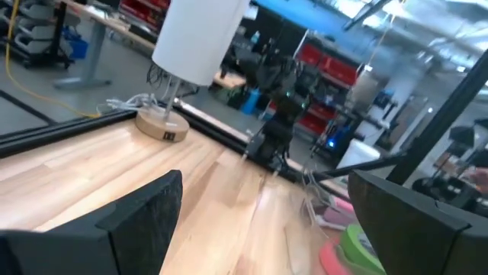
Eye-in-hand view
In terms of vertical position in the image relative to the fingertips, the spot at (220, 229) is further down.
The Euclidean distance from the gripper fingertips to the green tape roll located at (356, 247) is 17.2 inches.
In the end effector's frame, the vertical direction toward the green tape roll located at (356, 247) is down.
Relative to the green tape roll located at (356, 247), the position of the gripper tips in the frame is higher.
